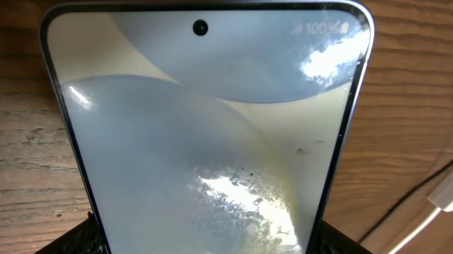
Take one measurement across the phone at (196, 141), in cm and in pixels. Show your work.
Real span ≈ 7.4 cm
Opposite edges: (72, 143), (343, 140)
Span in the image = √((343 − 72)² + (143 − 140)²) = 271 px
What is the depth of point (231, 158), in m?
0.07
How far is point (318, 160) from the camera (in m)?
0.07
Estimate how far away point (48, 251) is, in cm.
6.6
